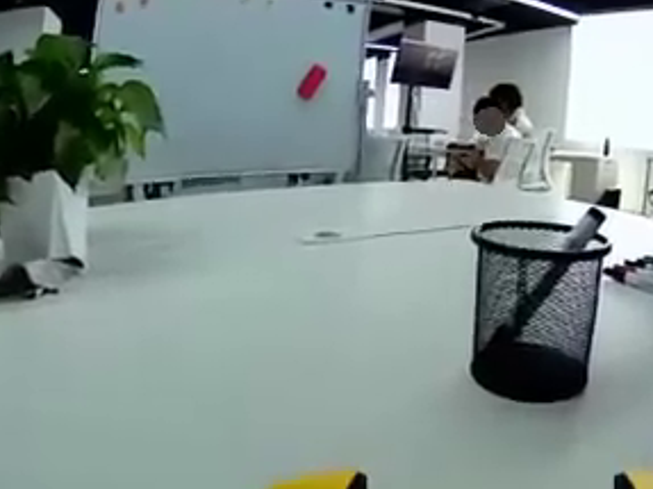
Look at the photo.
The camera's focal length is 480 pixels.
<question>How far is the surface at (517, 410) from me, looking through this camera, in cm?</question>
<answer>~26.1cm</answer>
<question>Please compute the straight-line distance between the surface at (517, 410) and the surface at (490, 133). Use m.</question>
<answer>~3.185m</answer>
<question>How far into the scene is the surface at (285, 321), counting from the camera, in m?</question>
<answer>~0.416m</answer>
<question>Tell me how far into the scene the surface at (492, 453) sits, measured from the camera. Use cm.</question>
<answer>~22.5cm</answer>
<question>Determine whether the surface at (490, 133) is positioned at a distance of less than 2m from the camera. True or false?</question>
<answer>False</answer>
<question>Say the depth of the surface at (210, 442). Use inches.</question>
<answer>~10.0in</answer>
